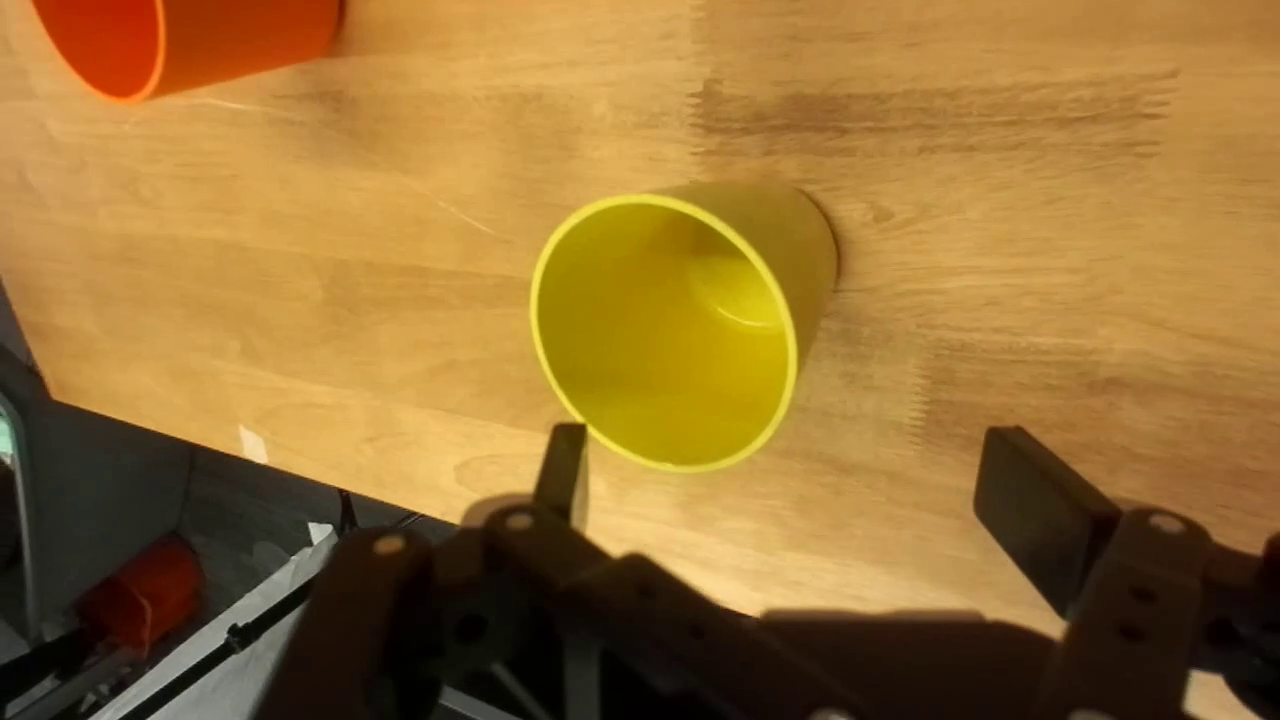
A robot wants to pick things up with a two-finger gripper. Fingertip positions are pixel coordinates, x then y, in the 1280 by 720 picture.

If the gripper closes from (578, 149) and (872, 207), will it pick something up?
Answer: No

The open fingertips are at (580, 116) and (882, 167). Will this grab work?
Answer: No

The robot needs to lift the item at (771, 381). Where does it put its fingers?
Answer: [[587, 193], [780, 434]]

